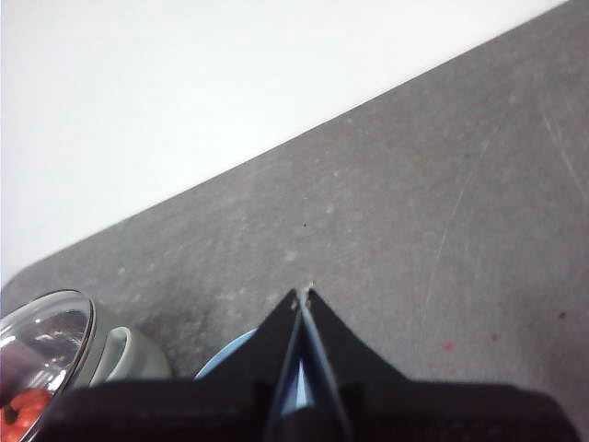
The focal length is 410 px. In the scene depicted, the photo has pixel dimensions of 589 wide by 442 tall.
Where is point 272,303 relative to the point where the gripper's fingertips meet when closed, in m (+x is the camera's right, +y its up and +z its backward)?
(-0.034, -0.072, -0.352)

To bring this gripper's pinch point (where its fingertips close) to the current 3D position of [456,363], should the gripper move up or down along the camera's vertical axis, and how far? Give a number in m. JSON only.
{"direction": "down", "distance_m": 0.088}

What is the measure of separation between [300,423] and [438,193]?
43.1 centimetres

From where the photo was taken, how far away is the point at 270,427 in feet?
0.247

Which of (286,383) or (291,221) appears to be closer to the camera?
(286,383)

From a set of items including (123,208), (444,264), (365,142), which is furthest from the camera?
(123,208)

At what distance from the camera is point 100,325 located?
1.252 ft

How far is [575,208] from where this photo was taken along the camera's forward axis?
0.379 metres

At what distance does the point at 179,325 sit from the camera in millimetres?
542

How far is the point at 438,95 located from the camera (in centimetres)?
64.3

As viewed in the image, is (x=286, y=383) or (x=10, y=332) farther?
(x=10, y=332)

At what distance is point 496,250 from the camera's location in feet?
1.273

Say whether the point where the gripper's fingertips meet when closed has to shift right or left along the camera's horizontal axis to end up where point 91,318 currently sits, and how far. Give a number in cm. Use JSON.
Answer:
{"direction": "left", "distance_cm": 19.3}

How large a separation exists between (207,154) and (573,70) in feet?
2.004

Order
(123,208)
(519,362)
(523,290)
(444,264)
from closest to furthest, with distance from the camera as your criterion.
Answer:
(519,362), (523,290), (444,264), (123,208)

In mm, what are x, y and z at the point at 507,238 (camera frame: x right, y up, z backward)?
(193, -18, -392)

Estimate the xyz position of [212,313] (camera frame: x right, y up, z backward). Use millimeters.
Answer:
(-114, -119, -527)

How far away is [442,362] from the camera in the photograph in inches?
13.28

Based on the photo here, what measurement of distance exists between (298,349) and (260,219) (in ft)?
1.730

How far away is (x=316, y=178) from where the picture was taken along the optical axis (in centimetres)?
64.3

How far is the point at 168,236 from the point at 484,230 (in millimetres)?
537

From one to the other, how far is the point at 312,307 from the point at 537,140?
0.451m

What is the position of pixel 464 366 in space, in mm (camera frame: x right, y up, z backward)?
(127, -115, -326)

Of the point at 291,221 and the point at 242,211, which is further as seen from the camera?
the point at 242,211

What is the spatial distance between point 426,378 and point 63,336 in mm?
391

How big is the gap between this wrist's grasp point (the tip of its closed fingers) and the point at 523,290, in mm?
285

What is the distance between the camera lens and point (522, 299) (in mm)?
342
